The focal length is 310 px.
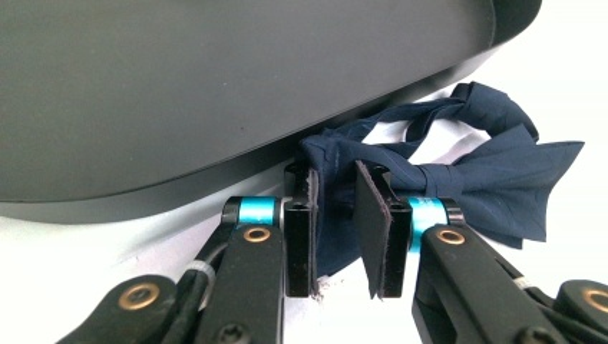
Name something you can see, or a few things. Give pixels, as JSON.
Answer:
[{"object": "dark blue bow tie", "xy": [458, 168]}]

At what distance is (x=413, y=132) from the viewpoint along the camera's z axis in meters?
0.134

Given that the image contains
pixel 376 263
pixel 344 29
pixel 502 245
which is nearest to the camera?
pixel 376 263

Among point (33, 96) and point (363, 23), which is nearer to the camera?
point (33, 96)

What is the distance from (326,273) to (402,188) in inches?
1.50

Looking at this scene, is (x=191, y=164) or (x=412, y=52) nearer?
(x=191, y=164)

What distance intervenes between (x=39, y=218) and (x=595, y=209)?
235 millimetres

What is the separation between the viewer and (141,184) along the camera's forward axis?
0.103 m

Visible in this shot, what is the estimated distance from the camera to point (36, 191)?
0.094 meters

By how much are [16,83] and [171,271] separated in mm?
81

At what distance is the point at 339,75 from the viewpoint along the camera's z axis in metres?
0.141

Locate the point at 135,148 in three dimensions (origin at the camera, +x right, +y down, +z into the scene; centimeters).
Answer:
(-5.8, -0.8, 10.6)

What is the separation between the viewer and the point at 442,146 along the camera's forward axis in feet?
0.475

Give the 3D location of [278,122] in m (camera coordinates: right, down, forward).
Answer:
(-0.010, -0.020, 0.124)

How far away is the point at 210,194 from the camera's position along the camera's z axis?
10.7cm

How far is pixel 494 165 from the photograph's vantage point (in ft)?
0.357

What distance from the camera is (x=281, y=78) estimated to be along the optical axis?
13.2 centimetres

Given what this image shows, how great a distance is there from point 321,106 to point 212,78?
4.6 centimetres
